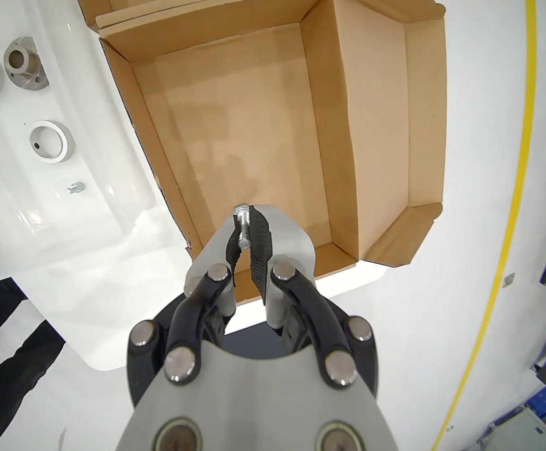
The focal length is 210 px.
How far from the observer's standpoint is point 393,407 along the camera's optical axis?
2170mm

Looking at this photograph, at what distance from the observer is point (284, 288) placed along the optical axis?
0.270 feet

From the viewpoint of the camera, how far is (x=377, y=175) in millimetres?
298

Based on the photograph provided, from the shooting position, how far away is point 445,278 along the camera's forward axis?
1.519 meters

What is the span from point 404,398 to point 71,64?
317.1cm

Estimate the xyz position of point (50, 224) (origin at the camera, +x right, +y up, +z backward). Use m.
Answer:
(-0.302, 0.001, -0.262)

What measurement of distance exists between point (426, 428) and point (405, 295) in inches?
103.88

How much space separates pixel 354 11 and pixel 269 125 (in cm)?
14.8

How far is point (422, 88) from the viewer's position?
33.2cm

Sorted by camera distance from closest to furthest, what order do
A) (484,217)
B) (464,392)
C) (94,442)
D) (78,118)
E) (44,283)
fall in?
(78,118)
(44,283)
(484,217)
(94,442)
(464,392)

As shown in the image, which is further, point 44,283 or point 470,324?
point 470,324

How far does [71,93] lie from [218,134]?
16.7 centimetres

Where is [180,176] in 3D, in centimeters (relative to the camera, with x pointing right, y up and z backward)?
(-12.4, 6.4, -27.2)

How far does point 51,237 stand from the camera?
0.882 feet

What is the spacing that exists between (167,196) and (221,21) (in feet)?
0.607

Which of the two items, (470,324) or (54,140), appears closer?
(54,140)

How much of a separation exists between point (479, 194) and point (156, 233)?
5.711ft

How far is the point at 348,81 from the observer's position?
216 mm

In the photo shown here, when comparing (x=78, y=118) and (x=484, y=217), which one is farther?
(x=484, y=217)

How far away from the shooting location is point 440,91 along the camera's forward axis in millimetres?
333

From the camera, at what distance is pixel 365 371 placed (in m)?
0.064

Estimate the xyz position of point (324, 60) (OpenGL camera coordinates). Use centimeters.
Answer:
(5.5, 18.2, -22.7)

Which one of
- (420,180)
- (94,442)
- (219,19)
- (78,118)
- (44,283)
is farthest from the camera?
(94,442)
